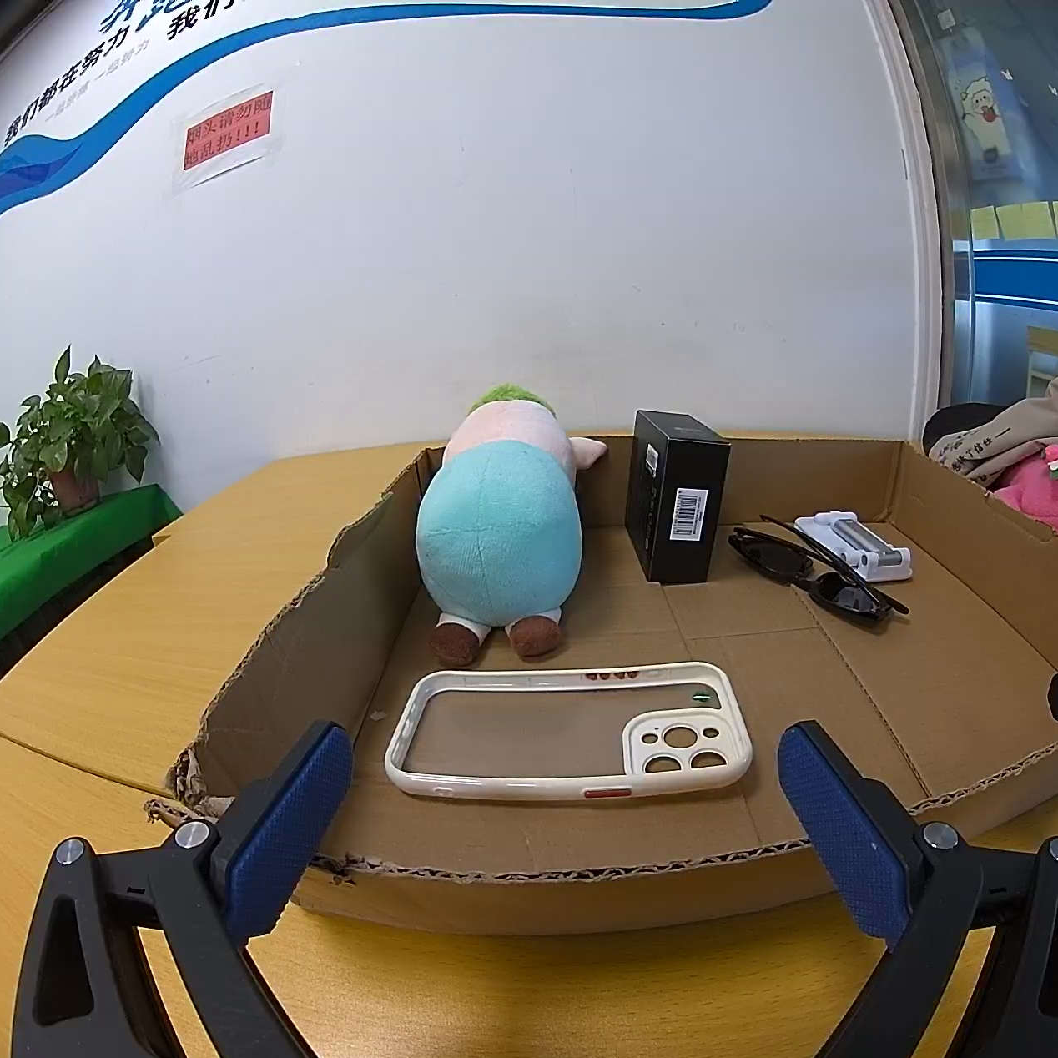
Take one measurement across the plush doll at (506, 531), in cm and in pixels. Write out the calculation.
True size ≈ 9.8 cm
Edges: (418, 513), (583, 548)
Apparent size = √((583 − 418)² + (548 − 513)²) = 169 px
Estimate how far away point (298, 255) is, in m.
0.719
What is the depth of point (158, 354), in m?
0.771
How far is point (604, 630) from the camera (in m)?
0.301
